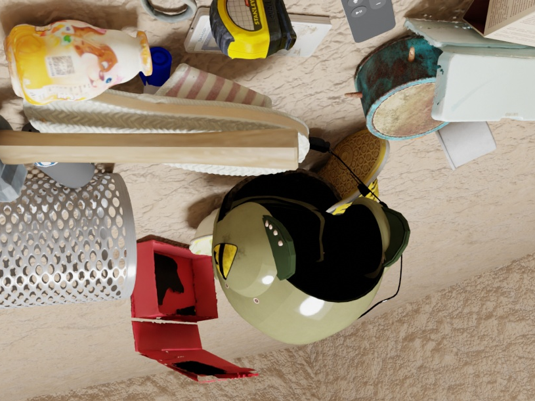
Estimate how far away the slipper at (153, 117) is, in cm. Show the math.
Opposite edges: (21, 102), (283, 171)
Physical size across the line of sight ~ 25.6 cm
Size in the image = sqrt((283 - 21)**2 + (171 - 102)**2) = 271 px
Focal length ~ 600 px
Depth = focal length * physical size / size in the image = 600 * 25.6 / 271 = 56.7 cm
